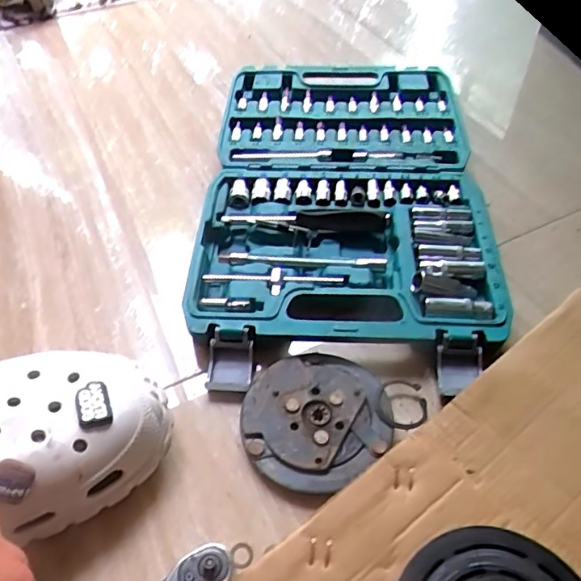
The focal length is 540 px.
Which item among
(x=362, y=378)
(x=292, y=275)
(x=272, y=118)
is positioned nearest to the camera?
(x=362, y=378)

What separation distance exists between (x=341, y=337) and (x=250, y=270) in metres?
0.098

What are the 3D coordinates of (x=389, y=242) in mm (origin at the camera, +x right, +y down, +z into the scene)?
(88, -43, 483)

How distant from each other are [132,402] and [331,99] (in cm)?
42.5

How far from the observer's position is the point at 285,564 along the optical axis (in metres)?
0.307

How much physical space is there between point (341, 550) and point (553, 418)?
163 millimetres

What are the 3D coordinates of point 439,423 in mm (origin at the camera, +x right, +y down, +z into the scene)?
(100, 89, 363)

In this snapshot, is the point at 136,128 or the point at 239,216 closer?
the point at 239,216

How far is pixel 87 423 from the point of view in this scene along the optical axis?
317 millimetres

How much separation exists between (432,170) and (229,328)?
26.0cm

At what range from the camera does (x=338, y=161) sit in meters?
0.534

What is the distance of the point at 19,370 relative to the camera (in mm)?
349

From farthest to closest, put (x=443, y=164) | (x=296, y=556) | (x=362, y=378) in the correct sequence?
(x=443, y=164), (x=362, y=378), (x=296, y=556)

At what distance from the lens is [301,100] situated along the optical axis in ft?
2.032

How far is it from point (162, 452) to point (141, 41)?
24.95 inches

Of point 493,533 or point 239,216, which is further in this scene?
point 239,216

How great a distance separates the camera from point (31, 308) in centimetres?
45.0

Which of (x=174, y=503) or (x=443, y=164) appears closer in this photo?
(x=174, y=503)

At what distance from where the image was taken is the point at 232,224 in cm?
48.6

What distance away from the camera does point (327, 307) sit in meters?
0.415

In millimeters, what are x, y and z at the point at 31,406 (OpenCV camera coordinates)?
(-154, 69, 325)

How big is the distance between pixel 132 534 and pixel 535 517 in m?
0.245

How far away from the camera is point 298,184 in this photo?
502mm
